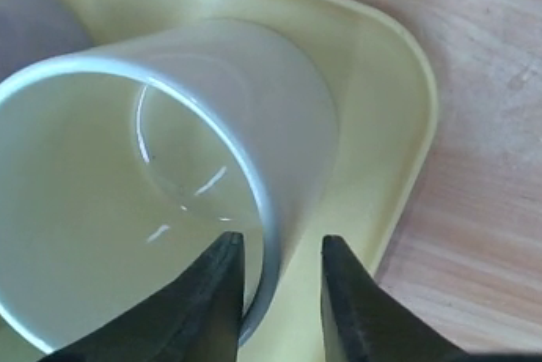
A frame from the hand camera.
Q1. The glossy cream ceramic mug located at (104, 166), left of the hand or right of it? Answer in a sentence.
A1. For alignment with the glossy cream ceramic mug located at (104, 166), the direction of travel is left.

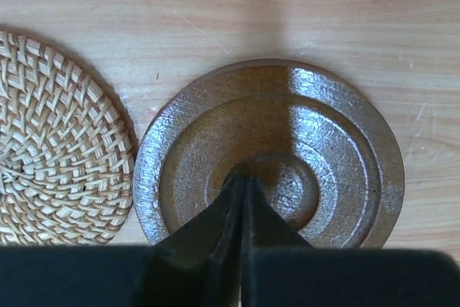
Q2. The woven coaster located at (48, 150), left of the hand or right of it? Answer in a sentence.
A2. For alignment with the woven coaster located at (48, 150), the direction of travel is left.

